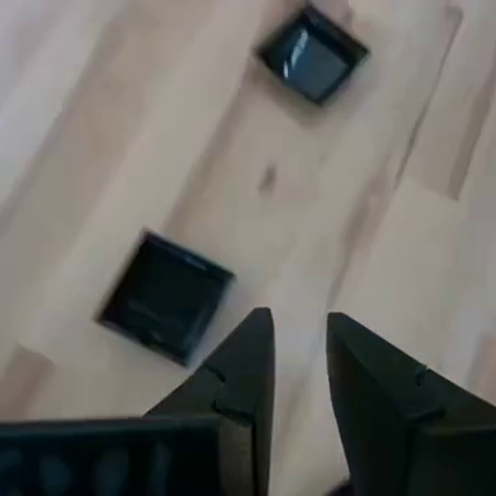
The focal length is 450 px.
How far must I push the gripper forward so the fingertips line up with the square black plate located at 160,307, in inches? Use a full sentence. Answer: Measured along the approach axis, the fingertips are short of the square black plate located at 160,307 by 5.5 inches.
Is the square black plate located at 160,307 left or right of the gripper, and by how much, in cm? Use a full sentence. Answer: The horizontal offset in the image from the tool tip to the square black plate located at 160,307 is 7.2 centimeters to the left.
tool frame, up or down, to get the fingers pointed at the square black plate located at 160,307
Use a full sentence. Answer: In the tool frame, the vertical direction toward the square black plate located at 160,307 is down.
